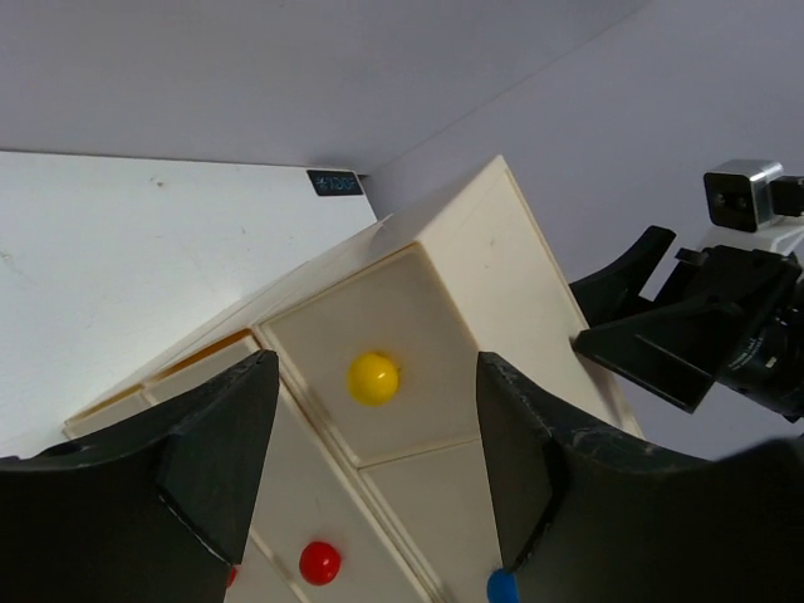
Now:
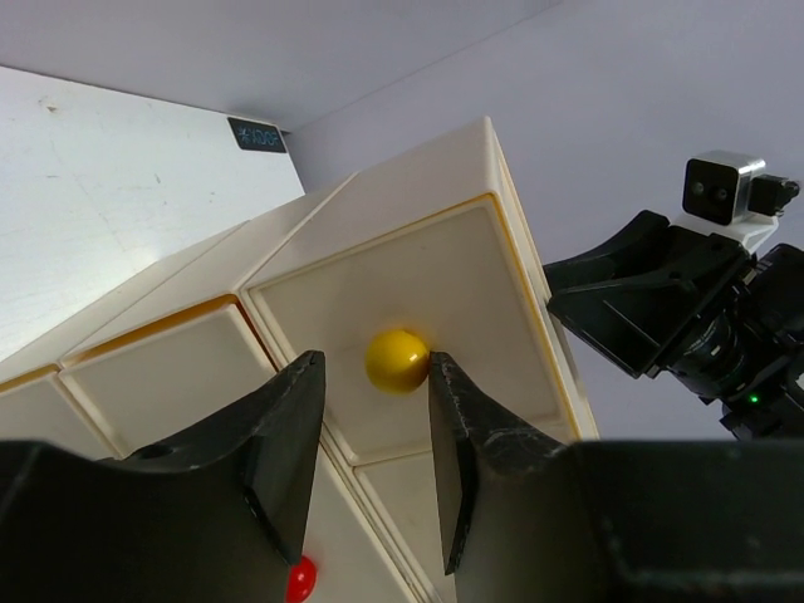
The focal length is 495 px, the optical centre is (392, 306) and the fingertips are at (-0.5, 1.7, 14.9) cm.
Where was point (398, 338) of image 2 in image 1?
[371, 360]
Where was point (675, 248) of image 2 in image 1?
[714, 270]
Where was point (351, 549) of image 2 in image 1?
[364, 541]
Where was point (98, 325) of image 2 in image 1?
[176, 353]
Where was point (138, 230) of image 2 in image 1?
[225, 274]
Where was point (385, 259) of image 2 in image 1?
[353, 297]
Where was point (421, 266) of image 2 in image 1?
[380, 302]
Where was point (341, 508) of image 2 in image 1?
[349, 504]
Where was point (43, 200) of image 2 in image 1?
[151, 256]
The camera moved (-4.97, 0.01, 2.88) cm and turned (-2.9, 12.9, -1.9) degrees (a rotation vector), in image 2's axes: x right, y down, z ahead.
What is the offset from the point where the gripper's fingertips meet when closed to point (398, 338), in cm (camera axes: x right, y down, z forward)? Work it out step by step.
Same point in image 1: (371, 360)
Lens distortion: small
Corrected for the turn = (371, 360) rotated by (2.9, -12.9, 1.9) degrees = (255, 334)
Shift in x = 255 - 398 = -143 px
Pixels from centre = 255 - 392 = -137 px
Depth = (focal length × move right - pixels from centre × move ahead) / shift = (495 × (-4.97) - (-137) × 2.88) / (-143) = (-2460.15 - (-394.56)) / (-143) = -2065.59 / (-143) = 14.4 cm
Right of the camera = (x - centre x) × depth / focal length = (398 - 392) × 14.4 / 495 = 0.2 cm
Down from the camera = (y - centre y) × depth / focal length = (338 - 306) × 14.4 / 495 = 0.9 cm
Offset = (right, down, depth) - fingertips = (0.2, 0.9, 14.4) - (-0.5, 1.7, 14.9) = (0.7, -0.8, -0.5) cm
Between the fingers? yes
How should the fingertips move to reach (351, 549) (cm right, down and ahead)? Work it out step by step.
Same point in image 1: (364, 541)
Lens distortion: small
Corrected for the turn = (364, 541) rotated by (2.9, -12.9, 1.9) degrees = (243, 517)
Shift in x = 243 - 351 = -108 px
Pixels from centre = 243 - 392 = -149 px
Depth = (focal length × move right - pixels from centre × move ahead) / shift = (495 × (-4.97) - (-149) × 2.88) / (-108) = (-2460.15 - (-429.12)) / (-108) = -2031.03 / (-108) = 18.8 cm
Right of the camera = (x - centre x) × depth / focal length = (351 - 392) × 18.8 / 495 = -1.6 cm
Down from the camera = (y - centre y) × depth / focal length = (549 - 306) × 18.8 / 495 = 9.2 cm
Offset = (right, down, depth) - fingertips = (-1.6, 9.2, 18.8) - (-0.5, 1.7, 14.9) = (-1.1, 7.5, 3.9) cm
Between the fingers? no
